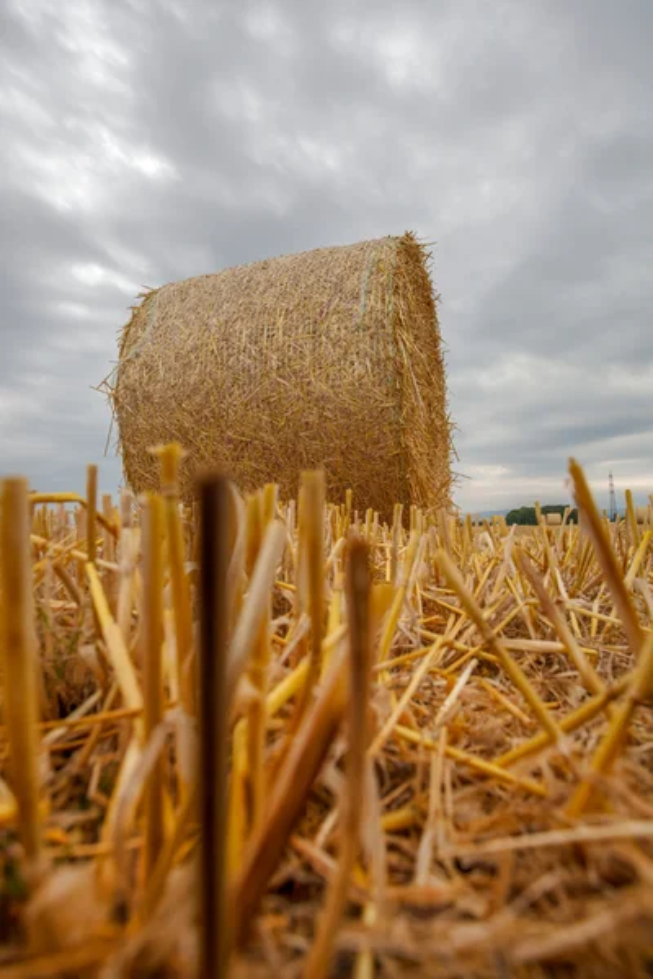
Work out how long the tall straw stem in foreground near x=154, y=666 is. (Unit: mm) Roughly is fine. around 160 millimetres
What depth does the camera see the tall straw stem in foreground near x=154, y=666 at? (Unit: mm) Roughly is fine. Maybe 342 millimetres.
